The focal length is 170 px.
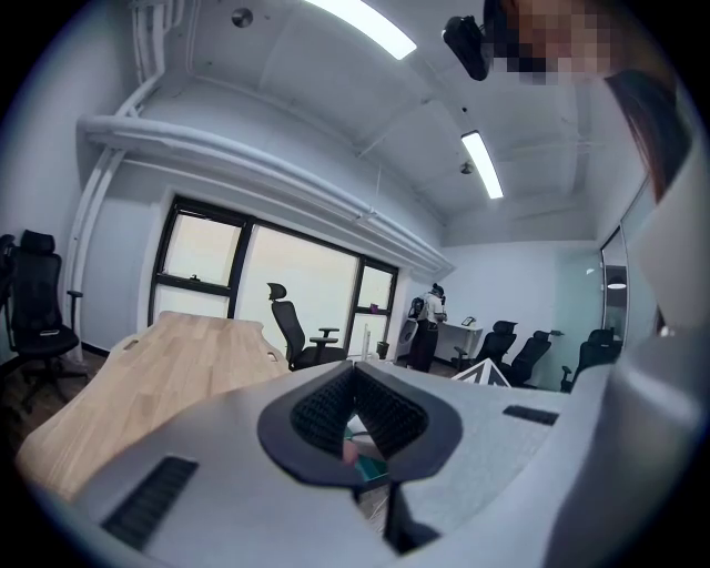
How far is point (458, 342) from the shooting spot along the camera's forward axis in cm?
275.0

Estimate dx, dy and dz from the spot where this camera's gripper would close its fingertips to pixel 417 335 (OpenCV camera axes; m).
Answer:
(1.091, 0.886, 2.616)

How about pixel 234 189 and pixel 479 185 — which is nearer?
pixel 234 189

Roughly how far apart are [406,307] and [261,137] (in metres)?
3.280

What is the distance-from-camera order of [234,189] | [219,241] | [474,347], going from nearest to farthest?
[234,189] < [219,241] < [474,347]

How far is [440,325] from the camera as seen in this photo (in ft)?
10.137

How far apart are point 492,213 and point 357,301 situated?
322.1cm

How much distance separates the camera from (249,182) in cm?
135.3

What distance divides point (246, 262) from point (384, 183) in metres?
2.231

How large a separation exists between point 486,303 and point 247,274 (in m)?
3.757

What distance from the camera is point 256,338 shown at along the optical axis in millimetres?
911

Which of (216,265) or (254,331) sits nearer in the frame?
(254,331)

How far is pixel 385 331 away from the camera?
3135 mm

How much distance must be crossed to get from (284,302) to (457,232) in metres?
3.630

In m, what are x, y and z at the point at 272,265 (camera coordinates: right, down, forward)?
(-0.994, -0.194, 1.904)

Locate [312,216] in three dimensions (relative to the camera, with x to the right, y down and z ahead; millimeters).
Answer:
(-487, -752, 1835)

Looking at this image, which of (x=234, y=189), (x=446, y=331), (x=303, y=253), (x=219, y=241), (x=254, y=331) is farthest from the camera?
(x=446, y=331)

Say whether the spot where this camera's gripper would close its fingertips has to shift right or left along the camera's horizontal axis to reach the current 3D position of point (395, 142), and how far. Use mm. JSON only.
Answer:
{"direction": "right", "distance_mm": 563}

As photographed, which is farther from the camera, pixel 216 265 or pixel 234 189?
pixel 216 265

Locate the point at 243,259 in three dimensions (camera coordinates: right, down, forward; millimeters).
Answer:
(-1227, -251, 1648)

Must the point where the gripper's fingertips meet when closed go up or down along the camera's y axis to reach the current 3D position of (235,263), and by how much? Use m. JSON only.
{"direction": "up", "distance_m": 0.252}

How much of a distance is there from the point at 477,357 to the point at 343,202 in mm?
2294

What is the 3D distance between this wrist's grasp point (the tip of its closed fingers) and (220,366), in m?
0.718

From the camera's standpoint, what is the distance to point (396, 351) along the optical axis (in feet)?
9.759

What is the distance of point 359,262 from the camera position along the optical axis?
2664mm

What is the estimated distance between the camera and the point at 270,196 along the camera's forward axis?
151.6 cm

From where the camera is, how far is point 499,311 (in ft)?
7.769
